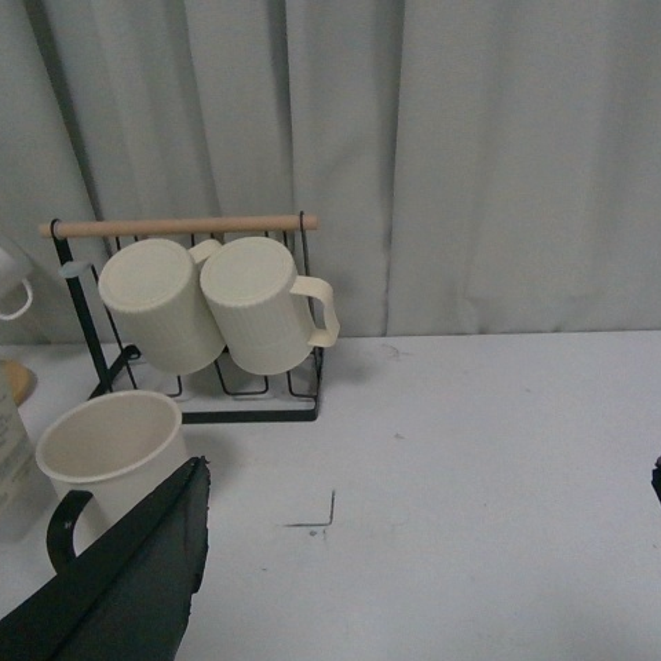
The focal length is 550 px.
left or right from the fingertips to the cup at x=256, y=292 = left
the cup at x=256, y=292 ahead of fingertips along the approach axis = 30 cm
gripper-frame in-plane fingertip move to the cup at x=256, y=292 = 9 cm to the left, 11 cm down
